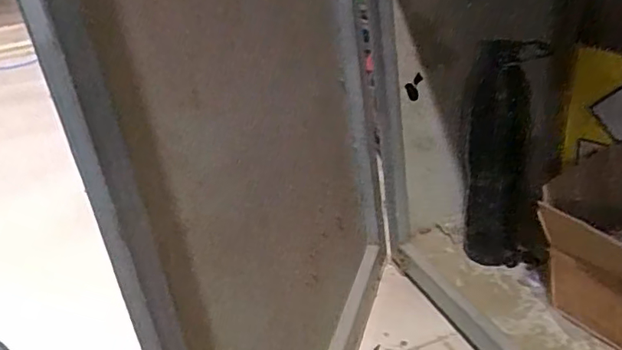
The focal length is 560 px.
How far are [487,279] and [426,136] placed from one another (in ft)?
0.730

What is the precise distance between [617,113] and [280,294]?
491 mm

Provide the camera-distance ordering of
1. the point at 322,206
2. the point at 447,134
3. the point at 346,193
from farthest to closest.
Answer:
the point at 447,134
the point at 346,193
the point at 322,206

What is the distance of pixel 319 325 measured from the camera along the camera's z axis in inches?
25.09

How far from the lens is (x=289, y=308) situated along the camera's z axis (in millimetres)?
570

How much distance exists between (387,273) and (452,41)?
14.31 inches

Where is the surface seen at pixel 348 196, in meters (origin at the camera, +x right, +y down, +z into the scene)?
(0.051, 0.028, 0.742)

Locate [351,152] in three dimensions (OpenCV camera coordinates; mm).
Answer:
(56, -31, 754)

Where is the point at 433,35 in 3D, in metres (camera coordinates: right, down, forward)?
(0.165, -0.187, 0.746)

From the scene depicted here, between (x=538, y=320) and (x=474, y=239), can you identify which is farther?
(x=474, y=239)

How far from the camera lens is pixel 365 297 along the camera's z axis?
79.2 cm

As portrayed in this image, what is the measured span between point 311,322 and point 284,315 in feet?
0.225

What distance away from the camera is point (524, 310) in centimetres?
69.9

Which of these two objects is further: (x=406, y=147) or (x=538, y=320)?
(x=406, y=147)

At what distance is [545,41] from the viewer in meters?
0.683

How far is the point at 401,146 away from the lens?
84.4 cm

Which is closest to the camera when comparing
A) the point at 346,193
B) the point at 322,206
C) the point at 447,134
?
the point at 322,206

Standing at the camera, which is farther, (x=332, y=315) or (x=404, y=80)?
(x=404, y=80)

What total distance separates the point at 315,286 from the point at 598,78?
429mm

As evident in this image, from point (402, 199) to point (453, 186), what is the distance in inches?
3.19

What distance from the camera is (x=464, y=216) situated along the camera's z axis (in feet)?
2.800

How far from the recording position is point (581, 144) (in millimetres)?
751

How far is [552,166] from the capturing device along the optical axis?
2.579ft
